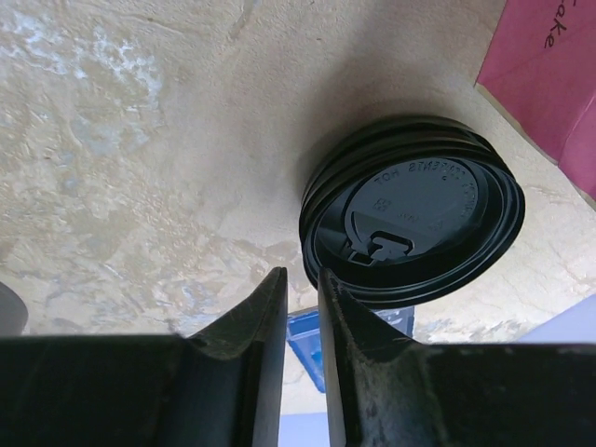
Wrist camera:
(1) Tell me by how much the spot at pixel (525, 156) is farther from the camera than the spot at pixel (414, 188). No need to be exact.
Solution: 36 mm, approximately.
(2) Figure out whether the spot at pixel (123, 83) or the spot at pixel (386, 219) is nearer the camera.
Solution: Should be the spot at pixel (123, 83).
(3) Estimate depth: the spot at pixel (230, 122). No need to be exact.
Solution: 139 mm from the camera.
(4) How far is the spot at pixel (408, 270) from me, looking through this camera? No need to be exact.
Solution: Estimated at 183 mm.
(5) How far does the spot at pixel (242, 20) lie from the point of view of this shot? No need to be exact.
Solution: 113 mm or so.
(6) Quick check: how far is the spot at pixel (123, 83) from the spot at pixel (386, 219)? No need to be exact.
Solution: Roughly 113 mm.
